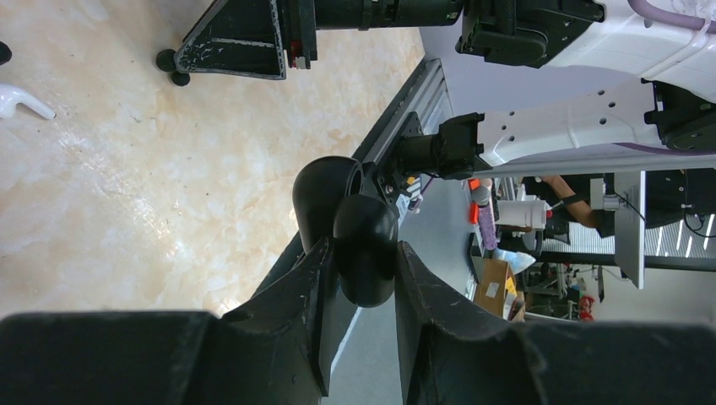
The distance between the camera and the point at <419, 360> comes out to 7 cm.
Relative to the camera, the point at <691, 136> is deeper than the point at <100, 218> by 12 cm.
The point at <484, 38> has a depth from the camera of 25 cm.
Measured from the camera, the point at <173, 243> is 28 cm away.
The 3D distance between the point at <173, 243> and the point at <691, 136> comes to 49 cm.
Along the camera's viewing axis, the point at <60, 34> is 22 cm out.
